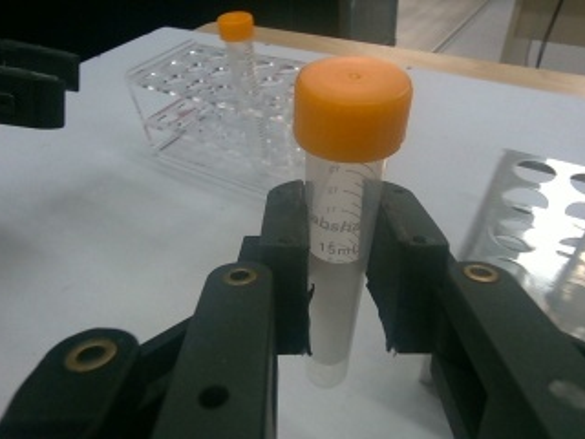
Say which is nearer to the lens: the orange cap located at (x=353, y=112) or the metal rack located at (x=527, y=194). orange cap
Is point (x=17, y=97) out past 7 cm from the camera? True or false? True
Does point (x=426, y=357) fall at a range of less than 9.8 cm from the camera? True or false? False
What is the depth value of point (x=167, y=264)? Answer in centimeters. 26.3
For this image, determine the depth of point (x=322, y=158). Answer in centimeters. 6.4
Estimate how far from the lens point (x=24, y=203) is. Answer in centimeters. 32.6
